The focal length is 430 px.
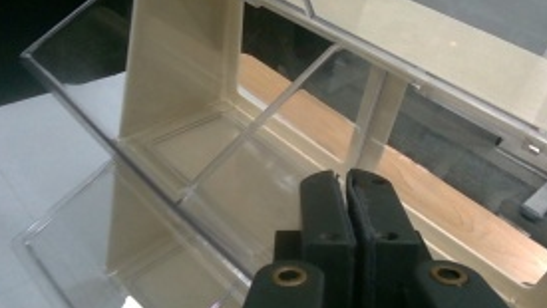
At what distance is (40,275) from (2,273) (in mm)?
118

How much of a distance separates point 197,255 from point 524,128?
308 mm

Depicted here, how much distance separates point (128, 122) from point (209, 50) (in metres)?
0.076

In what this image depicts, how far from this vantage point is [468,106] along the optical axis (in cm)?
13.4

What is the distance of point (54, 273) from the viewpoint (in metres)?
0.277

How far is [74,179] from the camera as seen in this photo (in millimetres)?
441

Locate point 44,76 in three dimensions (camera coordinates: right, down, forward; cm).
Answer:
(-11.3, -3.8, 22.5)

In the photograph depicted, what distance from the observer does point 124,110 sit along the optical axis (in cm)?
29.0

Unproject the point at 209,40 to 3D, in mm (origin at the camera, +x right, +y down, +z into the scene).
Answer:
(-44, -79, 313)

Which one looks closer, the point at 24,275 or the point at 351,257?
the point at 351,257

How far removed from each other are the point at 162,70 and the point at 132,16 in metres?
0.041

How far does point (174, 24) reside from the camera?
0.286 meters

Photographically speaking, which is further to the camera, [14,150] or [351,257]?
[14,150]

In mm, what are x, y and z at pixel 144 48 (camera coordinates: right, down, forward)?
(-79, -65, 278)

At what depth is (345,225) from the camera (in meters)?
0.084

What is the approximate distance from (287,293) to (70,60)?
0.227 meters

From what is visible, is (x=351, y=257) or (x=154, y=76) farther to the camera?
(x=154, y=76)

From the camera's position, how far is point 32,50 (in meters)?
0.227

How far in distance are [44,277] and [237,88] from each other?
0.184 metres

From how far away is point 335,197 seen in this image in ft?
0.316

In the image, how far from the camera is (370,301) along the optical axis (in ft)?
0.252

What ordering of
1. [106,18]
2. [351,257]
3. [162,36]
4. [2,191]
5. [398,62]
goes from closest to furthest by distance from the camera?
[351,257] < [398,62] < [106,18] < [162,36] < [2,191]

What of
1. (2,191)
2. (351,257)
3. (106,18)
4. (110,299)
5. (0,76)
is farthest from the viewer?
(0,76)
